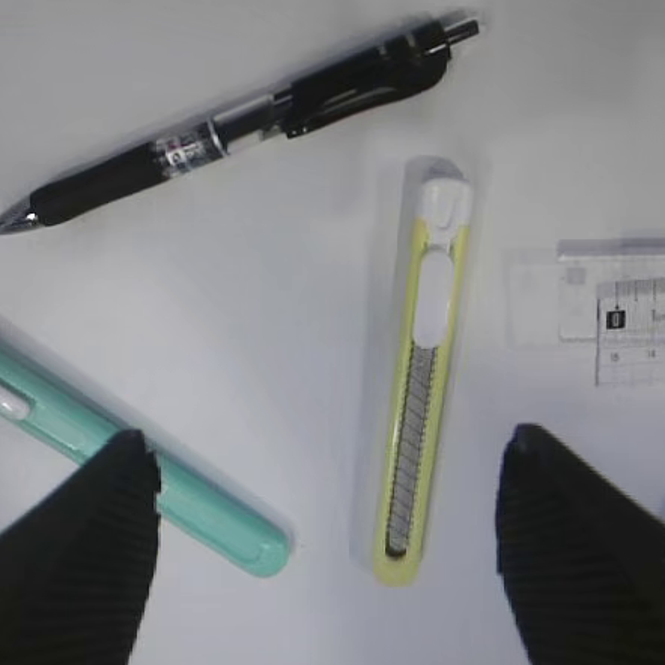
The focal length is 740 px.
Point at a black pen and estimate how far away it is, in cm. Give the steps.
Pixel: (238, 121)
Opposite edges: (0, 236), (479, 31)
Apparent size = √((479 - 0)² + (236 - 31)²) = 521 px
Actual size ≈ 14.7 cm
Depth = focal length · actual size / apparent size = 740 · 14.7 / 521 = 20.9 cm
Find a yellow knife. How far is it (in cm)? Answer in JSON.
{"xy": [422, 372], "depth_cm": 21.7}
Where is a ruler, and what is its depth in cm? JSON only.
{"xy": [662, 310], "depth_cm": 19.7}
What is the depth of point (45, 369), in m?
0.232
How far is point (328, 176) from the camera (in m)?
0.212
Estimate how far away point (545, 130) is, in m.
0.205
